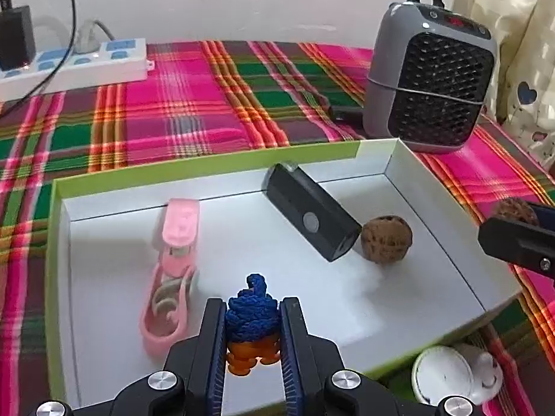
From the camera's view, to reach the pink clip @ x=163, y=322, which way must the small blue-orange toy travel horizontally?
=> Left.
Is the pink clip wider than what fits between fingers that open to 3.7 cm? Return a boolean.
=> False
